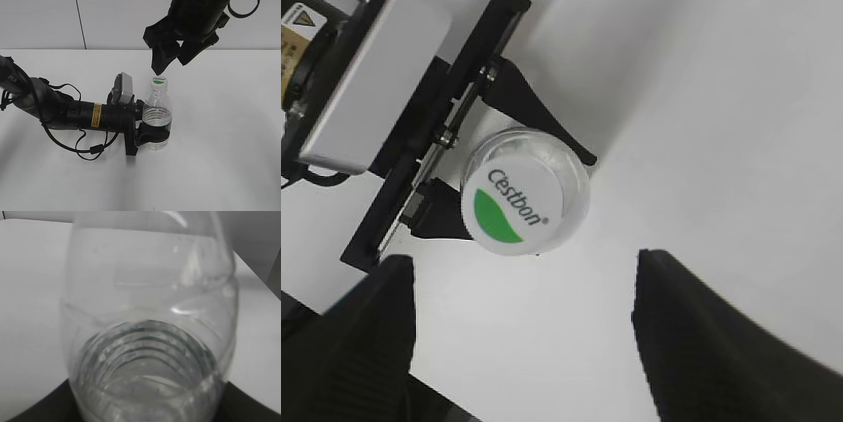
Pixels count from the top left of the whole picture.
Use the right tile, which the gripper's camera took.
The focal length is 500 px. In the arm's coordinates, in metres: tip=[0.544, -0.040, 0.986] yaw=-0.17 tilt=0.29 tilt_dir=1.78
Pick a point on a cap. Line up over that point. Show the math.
Cap: at (520, 206)
Going straight down, the gripper lands at: (533, 259)
Error right in the picture ≈ -0.004 m
Error up in the picture ≈ 0.016 m
Picture right, in the arm's axes = (cos(yaw), sin(yaw)) = (cos(-0.17), sin(-0.17)) = (0.986, -0.169)
Picture up, in the arm's axes = (-sin(yaw), cos(yaw)) = (0.169, 0.986)
Move = error right · picture right + error up · picture up = -0.004 · (0.986, -0.169) + 0.016 · (0.169, 0.986) = (-0.001, 0.016) m
New position = tip + move = (0.544, -0.040) + (-0.001, 0.016) = (0.543, -0.024) m
Distance to move = √((-0.001)² + 0.016²) = 0.016 m
Lined up before moving (within 0.02 m)? 0.016 < 0.02, so yes
